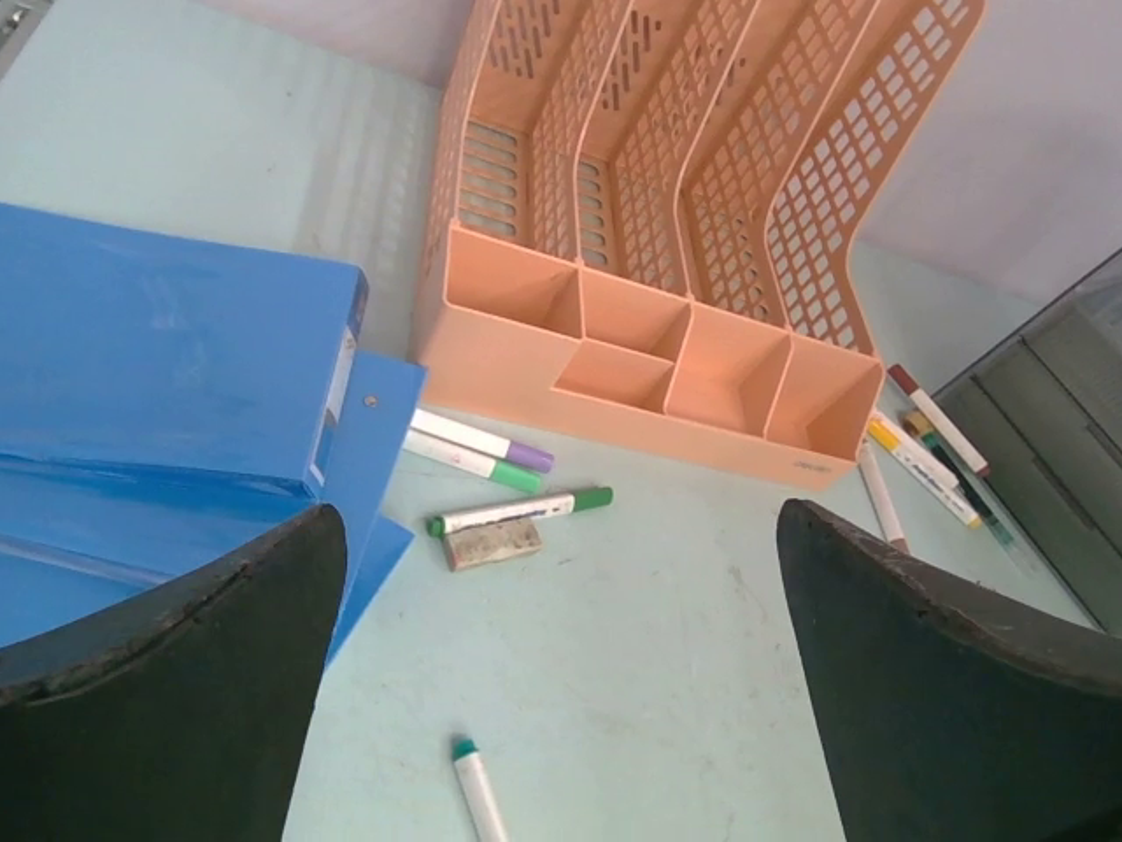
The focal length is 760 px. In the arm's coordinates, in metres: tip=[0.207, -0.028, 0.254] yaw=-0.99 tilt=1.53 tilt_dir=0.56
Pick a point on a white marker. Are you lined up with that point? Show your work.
White marker: at (465, 753)
Going straight down, the gripper lands at: (338, 776)
Offset right in the picture ≈ 0.056 m
Offset up in the picture ≈ 0.013 m
Picture right, in the arm's axes = (cos(yaw), sin(yaw)) = (cos(-0.99), sin(-0.99)) = (0.549, -0.836)
Picture up, in the arm's axes = (-sin(yaw), cos(yaw)) = (0.836, 0.549)
Move = offset right × picture right + offset up × picture up = 0.056 × (0.549, -0.836) + 0.013 × (0.836, 0.549) = (0.042, -0.040) m
Target = tip + move = (0.207, -0.028) + (0.042, -0.040) = (0.249, -0.068) m
Distance to move = √(0.042² + (-0.040)²) = 0.058 m
Lined up (within 0.02 m)? 0.058 ≥ 0.02, so no
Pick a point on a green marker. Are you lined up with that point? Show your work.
Green marker: at (547, 507)
Going straight down, the gripper lands at: (338, 776)
Offset right in the picture ≈ 0.096 m
Offset up in the picture ≈ 0.156 m
Picture right, in the arm's axes = (cos(yaw), sin(yaw)) = (cos(-0.99), sin(-0.99)) = (0.549, -0.836)
Picture up, in the arm's axes = (-sin(yaw), cos(yaw)) = (0.836, 0.549)
Move = offset right × picture right + offset up × picture up = 0.096 × (0.549, -0.836) + 0.156 × (0.836, 0.549) = (0.183, 0.005) m
Target = tip + move = (0.207, -0.028) + (0.183, 0.005) = (0.390, -0.023) m
Distance to move = √(0.183² + 0.005²) = 0.183 m
Lined up (within 0.02 m)? 0.183 ≥ 0.02, so no
